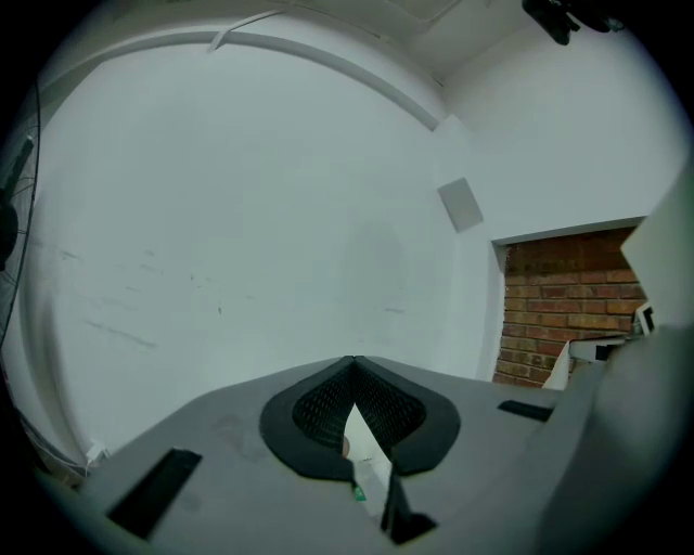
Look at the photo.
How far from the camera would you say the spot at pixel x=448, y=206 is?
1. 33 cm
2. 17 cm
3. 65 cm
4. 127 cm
3
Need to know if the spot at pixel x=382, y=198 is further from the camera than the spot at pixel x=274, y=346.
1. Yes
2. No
1
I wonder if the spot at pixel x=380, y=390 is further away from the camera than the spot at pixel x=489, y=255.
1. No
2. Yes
1
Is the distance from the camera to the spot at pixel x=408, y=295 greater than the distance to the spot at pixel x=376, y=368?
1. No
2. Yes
2
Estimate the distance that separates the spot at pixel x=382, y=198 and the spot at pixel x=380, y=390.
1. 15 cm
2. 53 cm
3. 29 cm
2
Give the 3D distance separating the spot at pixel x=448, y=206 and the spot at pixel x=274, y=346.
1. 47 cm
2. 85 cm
2
